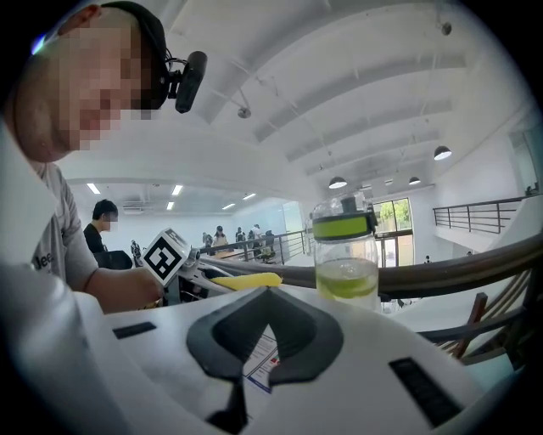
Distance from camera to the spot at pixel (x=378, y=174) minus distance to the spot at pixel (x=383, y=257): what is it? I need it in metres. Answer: -0.65 meters.
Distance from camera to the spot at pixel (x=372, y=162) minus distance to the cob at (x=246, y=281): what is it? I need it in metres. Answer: 3.92 meters.
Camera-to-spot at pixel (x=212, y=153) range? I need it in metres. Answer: 2.24 meters.
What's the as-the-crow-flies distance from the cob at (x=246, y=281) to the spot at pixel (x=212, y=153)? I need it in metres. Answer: 2.72 meters.
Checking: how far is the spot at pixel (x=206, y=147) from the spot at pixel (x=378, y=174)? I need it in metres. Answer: 6.24 meters.
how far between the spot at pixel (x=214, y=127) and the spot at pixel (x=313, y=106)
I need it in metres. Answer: 2.15 meters.
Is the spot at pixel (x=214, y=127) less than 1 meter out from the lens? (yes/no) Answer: No.
